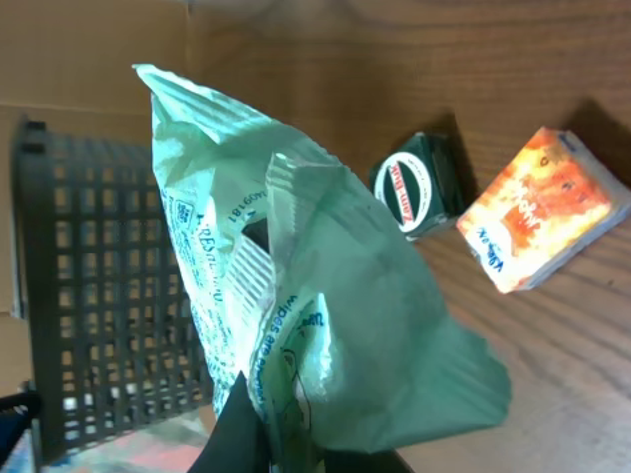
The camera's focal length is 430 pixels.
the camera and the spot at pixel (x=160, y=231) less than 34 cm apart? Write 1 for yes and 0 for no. 0
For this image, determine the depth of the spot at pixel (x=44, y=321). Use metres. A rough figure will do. 0.42 m from the camera.
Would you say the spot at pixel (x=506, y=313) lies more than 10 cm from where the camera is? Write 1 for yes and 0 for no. 1
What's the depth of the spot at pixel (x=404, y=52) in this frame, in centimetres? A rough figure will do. I'd estimate 34 cm.
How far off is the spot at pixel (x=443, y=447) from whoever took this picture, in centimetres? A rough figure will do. Somewhere near 32 cm.
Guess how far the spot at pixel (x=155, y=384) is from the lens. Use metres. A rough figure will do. It's about 0.53 m away.
